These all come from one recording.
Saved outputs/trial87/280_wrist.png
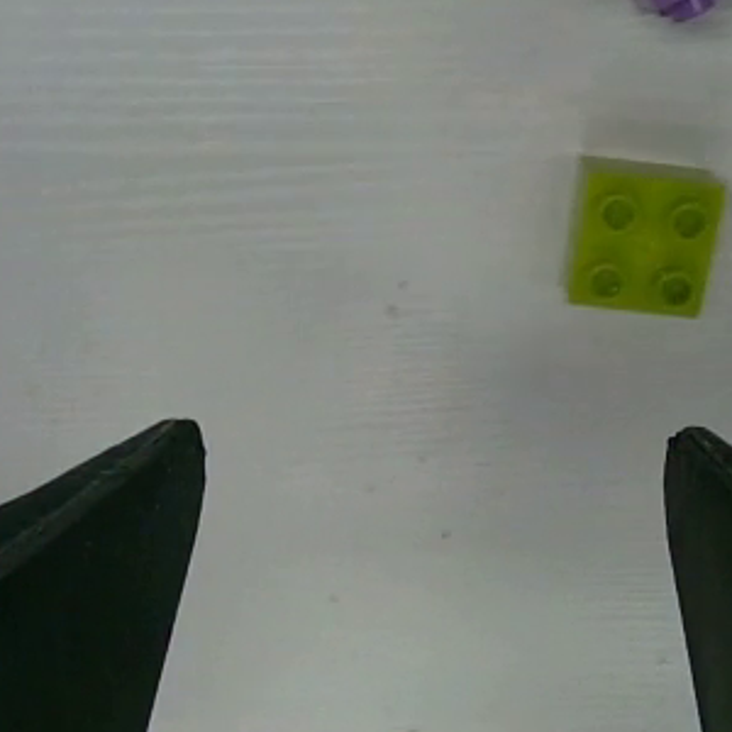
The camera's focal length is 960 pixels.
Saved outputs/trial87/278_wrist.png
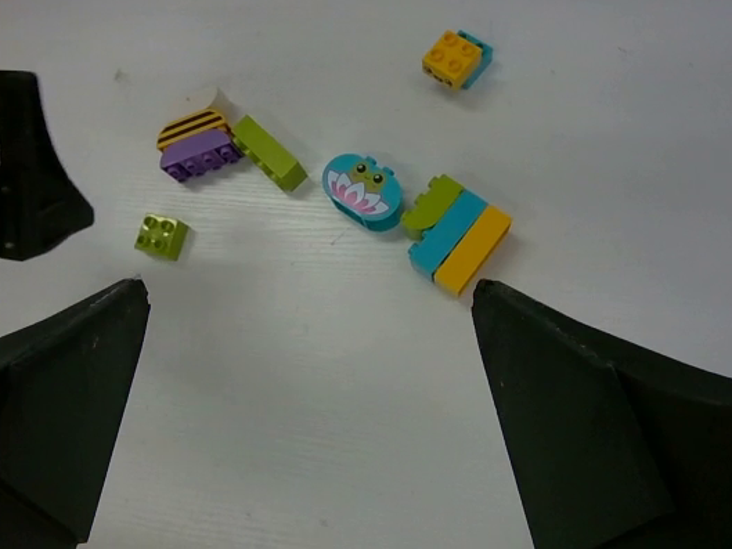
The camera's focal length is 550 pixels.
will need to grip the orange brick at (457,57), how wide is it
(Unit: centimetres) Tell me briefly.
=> The orange brick at (457,57): about 3.4cm.
